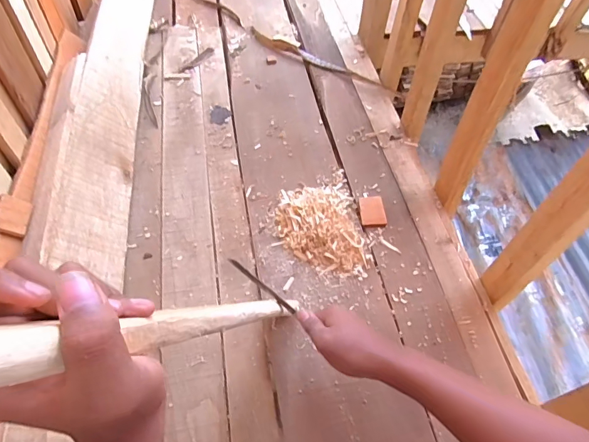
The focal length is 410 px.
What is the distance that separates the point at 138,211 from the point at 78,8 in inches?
26.96

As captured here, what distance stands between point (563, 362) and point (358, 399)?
80.8 cm

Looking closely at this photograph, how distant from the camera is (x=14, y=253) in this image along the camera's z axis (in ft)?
1.873

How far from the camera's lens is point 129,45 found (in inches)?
37.95

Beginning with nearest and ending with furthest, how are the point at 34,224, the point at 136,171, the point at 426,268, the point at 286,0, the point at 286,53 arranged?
the point at 34,224, the point at 426,268, the point at 136,171, the point at 286,53, the point at 286,0

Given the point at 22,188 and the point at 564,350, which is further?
the point at 564,350

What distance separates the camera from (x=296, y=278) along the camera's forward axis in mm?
661

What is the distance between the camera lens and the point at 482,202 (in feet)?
4.217

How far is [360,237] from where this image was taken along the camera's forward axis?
699 millimetres

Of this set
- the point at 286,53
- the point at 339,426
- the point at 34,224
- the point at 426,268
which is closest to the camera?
the point at 339,426

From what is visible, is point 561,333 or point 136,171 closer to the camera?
point 136,171

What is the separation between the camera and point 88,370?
16.6 cm

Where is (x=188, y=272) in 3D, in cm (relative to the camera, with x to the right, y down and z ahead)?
(-17.2, 8.3, 66.2)

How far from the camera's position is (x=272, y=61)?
1.033m

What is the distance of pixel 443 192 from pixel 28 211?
2.252ft

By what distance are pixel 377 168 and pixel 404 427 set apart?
46.8cm

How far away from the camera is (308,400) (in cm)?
54.3

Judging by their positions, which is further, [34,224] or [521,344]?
[521,344]

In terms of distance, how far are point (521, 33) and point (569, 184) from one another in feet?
0.672

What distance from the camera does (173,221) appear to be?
2.376 feet

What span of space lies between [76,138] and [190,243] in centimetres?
26.9

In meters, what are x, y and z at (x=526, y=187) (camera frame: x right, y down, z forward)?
(0.773, -0.110, 1.370)

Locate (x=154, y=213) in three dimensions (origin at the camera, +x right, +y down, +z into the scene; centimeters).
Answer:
(-24.9, -1.3, 73.0)
